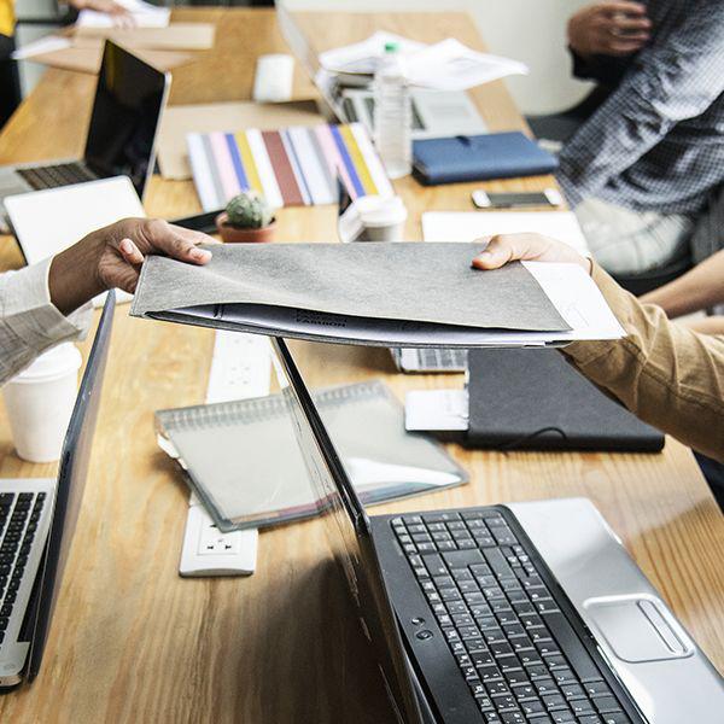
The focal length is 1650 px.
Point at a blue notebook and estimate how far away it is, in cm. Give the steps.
Position in the image: (479, 158)
Opposite edges: (414, 161), (553, 156)
Apparent size = sqrt((553 - 414)**2 + (161 - 156)**2) = 139 px
True size ~ 18.6 cm
Distance from the camera = focal length * true size / apparent size = 1650 * 18.6 / 139 = 220.8 cm
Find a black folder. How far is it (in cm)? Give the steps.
Position in the image: (546, 407)
Opposite edges: (468, 383), (661, 441)
Apparent size = sqrt((661 - 468)**2 + (441 - 383)**2) = 202 px
True size ~ 20.1 cm
Distance from the camera = focal length * true size / apparent size = 1650 * 20.1 / 202 = 164.2 cm
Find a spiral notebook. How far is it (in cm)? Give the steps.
Position in the image: (274, 462)
Opposite edges: (165, 450), (443, 450)
Apparent size = 443 - 165 = 278 px
True size ~ 26.8 cm
Distance from the camera = focal length * true size / apparent size = 1650 * 26.8 / 278 = 159.1 cm
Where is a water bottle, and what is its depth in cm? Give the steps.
Position in the image: (392, 114)
Opposite edges: (389, 42), (397, 177)
Apparent size = sqrt((397 - 389)**2 + (177 - 42)**2) = 135 px
True size ~ 17.9 cm
Distance from the camera = focal length * true size / apparent size = 1650 * 17.9 / 135 = 218.8 cm
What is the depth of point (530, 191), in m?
2.155
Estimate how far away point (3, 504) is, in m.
1.511
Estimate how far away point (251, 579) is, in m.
1.465
